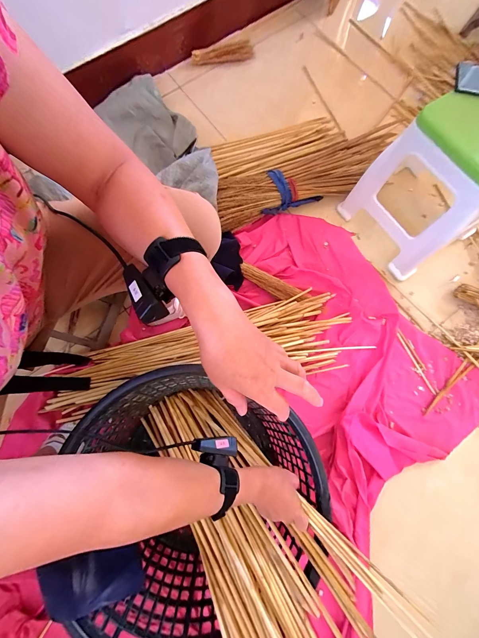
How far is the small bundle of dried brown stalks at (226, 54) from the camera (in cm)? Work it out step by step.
Edge pixels: (191, 57), (253, 49)
Physical size ~ 24.1 cm
Size in the image = sqrt((253 - 191)**2 + (57 - 49)**2) = 63 px
Focal length ~ 260 px
Distance = focal length * physical size / size in the image = 260 * 24.1 / 63 = 99.5 cm
